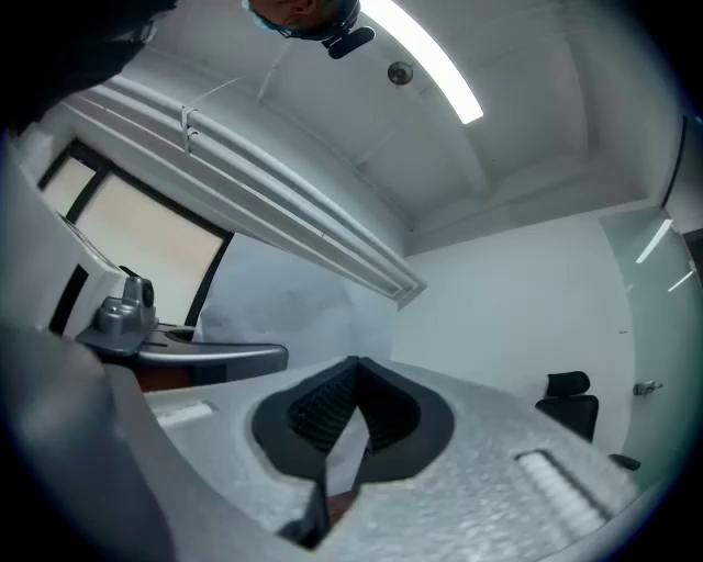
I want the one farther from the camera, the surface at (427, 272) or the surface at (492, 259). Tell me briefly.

Looks like the surface at (427, 272).

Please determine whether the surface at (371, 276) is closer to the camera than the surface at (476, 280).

Nope

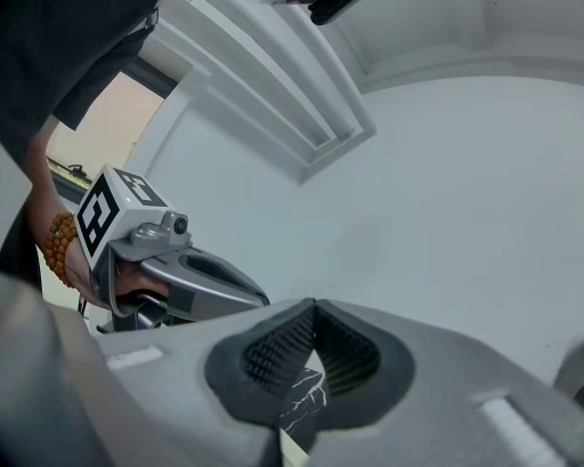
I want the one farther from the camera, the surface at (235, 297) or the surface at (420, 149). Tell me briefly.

Looks like the surface at (420, 149).

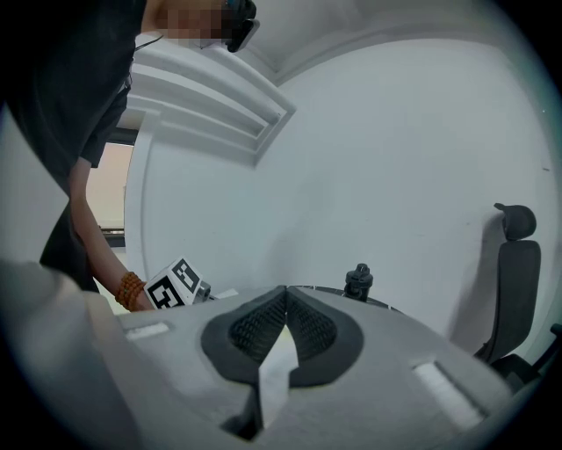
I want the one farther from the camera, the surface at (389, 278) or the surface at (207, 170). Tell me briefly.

Looks like the surface at (207, 170).

